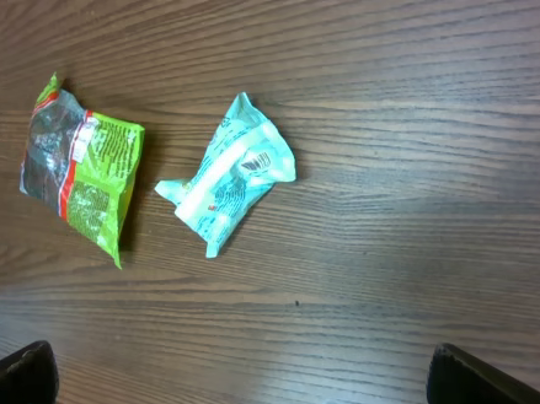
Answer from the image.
Please check if the fingers are aligned to the barcode seen at (261,161) within 40 millimeters. yes
With 200 millimeters more along my pointing direction, would I still be short of the barcode seen at (261,161)? yes
